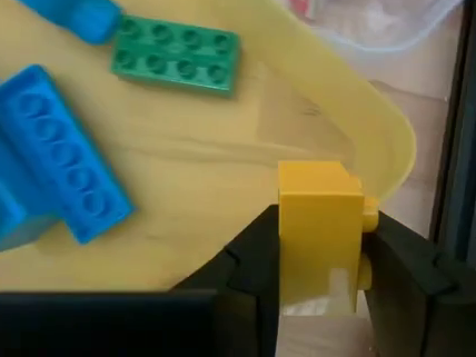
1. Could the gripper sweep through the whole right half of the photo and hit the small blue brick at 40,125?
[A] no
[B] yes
[A] no
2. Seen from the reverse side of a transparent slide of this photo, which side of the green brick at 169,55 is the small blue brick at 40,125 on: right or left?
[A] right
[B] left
[A] right
